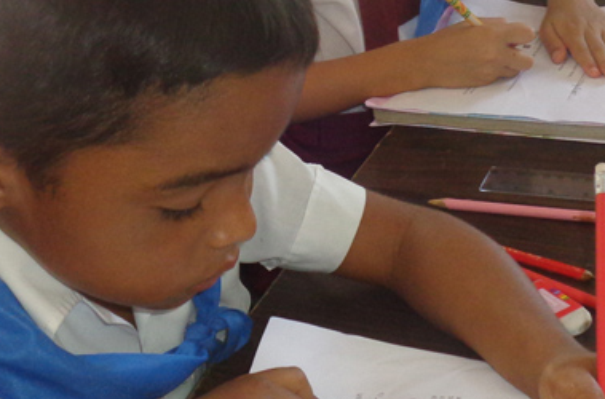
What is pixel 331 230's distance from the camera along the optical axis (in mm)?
919

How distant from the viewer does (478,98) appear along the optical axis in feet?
3.61

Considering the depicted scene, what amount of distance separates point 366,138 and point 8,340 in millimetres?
816

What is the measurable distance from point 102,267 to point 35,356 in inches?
3.2

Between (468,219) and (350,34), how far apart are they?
523 millimetres

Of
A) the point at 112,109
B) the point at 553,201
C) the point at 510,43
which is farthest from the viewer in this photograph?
the point at 510,43

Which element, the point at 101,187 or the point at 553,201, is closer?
the point at 101,187

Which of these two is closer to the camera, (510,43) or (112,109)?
(112,109)

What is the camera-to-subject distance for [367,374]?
76 centimetres

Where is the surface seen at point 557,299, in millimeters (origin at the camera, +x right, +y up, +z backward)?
(206, -80, -808)

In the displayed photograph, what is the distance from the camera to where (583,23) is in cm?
118

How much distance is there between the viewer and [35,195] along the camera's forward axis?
0.69 metres

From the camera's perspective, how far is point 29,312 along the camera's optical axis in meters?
0.78

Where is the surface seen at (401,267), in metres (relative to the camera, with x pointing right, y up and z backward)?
(0.09, -0.06, -0.87)

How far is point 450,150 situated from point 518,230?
0.54 feet

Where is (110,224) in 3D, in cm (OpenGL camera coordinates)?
(-13, -2, -68)

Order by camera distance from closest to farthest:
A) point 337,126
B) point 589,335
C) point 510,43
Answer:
point 589,335 < point 510,43 < point 337,126

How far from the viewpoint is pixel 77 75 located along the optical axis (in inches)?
24.1

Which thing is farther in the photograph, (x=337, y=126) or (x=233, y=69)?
(x=337, y=126)

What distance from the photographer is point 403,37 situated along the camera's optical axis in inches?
57.8

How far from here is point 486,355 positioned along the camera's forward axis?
76cm

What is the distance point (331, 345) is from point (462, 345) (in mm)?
104

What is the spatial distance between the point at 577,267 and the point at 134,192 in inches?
15.4
